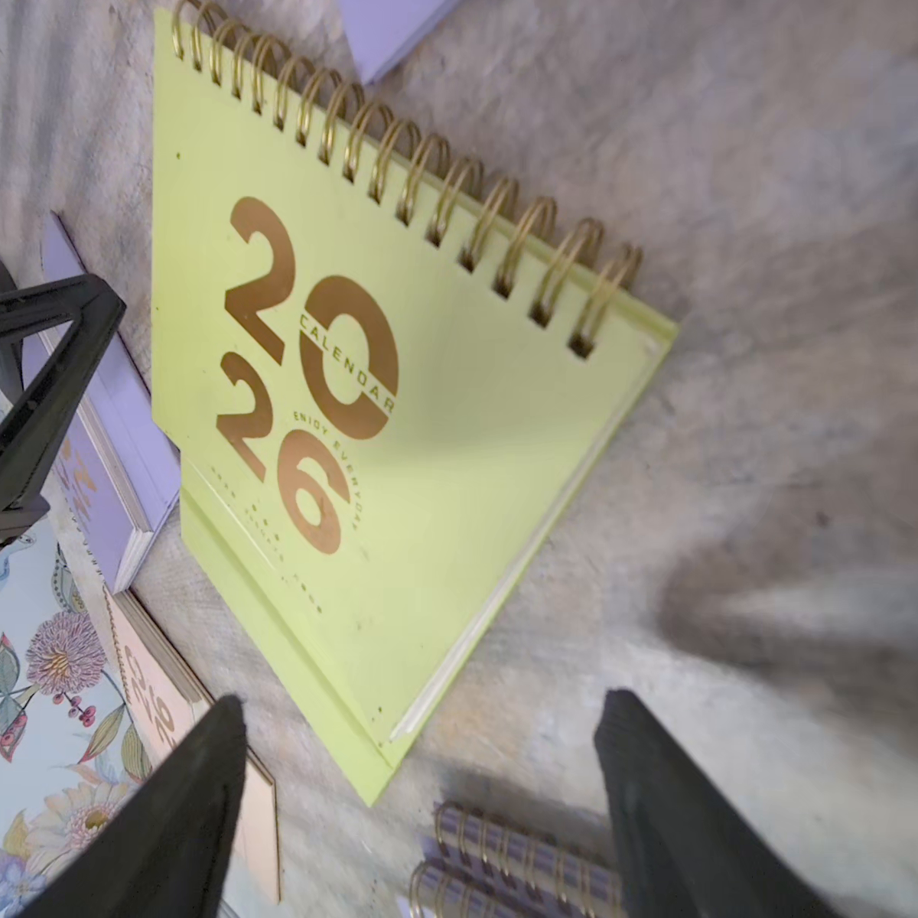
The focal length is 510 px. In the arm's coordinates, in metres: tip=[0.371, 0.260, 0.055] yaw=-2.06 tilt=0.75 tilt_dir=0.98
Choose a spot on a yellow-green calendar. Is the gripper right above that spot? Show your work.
Yellow-green calendar: pixel (404, 361)
Going straight down, the gripper lands at: (540, 610)
Gap right in the image ≈ -0.031 m
Gap up in the image ≈ 0.055 m
Image right, in the arm's axes = (cos(yaw), sin(yaw)) = (cos(-2.06), sin(-2.06)) = (-0.470, -0.883)
Image up, in the arm's axes = (-sin(yaw), cos(yaw)) = (0.883, -0.470)
Move = gap right × image right + gap up × image up = -0.031 × (-0.470, -0.883) + 0.055 × (0.883, -0.470) = (0.063, 0.002) m
New position = tip + move = (0.371, 0.260) + (0.063, 0.002) = (0.434, 0.262) m
Length of the move = √(0.063² + 0.002²) = 0.063 m
Lined up (within 0.02 m)? 0.063 ≥ 0.02, so no
